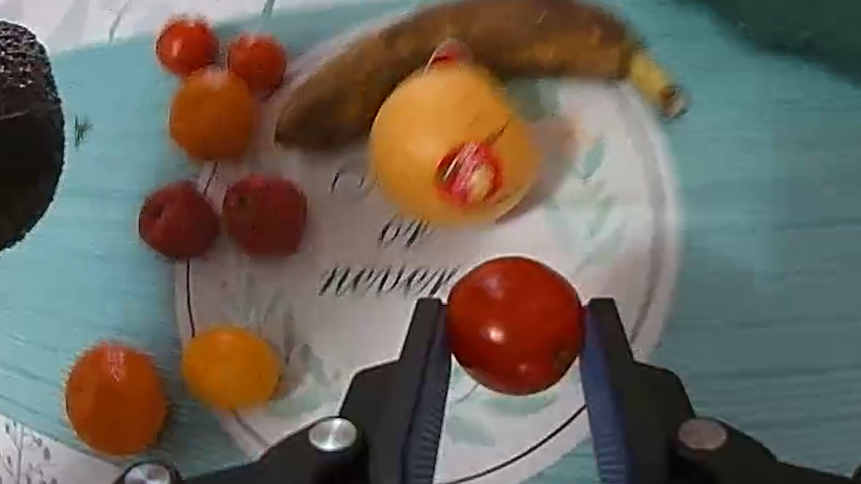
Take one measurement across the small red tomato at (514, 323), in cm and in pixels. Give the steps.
True size ≈ 2.7 cm
Edge pixels: (514, 256), (514, 394)
Size in the image = 394 − 256 = 138 px
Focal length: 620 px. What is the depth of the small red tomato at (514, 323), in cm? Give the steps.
Depth = focal length × true size ÷ size in the image = 620 × 2.7 ÷ 138 = 12.1 cm
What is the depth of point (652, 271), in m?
0.20
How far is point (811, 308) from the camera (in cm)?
18.3
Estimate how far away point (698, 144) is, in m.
0.22
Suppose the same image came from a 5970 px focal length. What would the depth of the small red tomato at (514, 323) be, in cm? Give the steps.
Depth = focal length × true size ÷ size in the image = 5970 × 2.7 ÷ 138 = 116.8 cm
